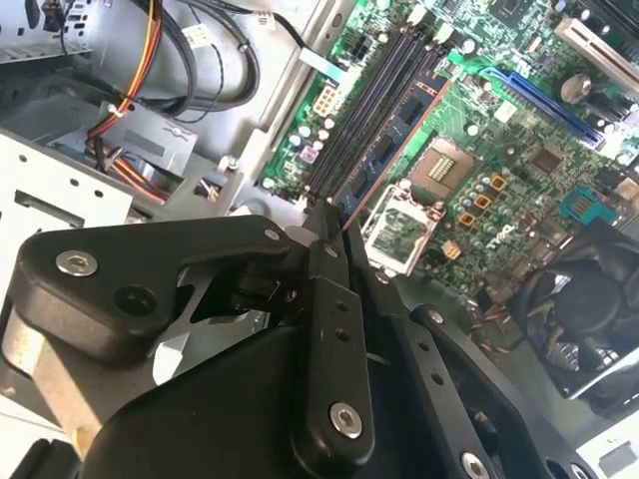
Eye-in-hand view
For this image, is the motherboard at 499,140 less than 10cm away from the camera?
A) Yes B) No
B
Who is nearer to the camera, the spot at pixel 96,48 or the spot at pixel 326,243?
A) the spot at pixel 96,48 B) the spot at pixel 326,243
B
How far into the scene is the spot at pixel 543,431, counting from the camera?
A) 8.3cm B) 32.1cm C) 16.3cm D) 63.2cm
A
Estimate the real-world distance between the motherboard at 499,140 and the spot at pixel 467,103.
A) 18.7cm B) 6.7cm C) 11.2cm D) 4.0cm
D
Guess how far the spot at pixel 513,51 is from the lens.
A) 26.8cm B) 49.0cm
A
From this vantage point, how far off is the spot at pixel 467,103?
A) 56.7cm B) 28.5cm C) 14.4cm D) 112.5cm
B
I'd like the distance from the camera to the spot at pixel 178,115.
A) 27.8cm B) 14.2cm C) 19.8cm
A
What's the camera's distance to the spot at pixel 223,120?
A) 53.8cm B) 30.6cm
B
